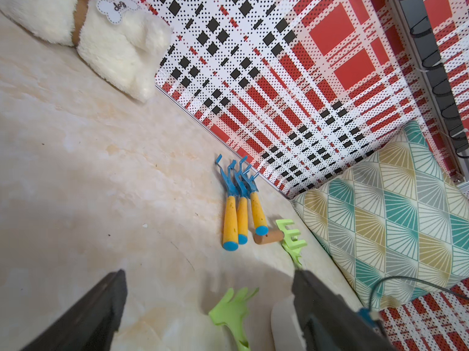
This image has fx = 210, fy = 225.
[request] In the photo, does the yellow handle at x=230, y=220 appear to the left of the hand?
[reply] no
[request] Would the yellow handle at x=230, y=220 remain out ahead of the end effector after it moves 390 millimeters forward?
[reply] no
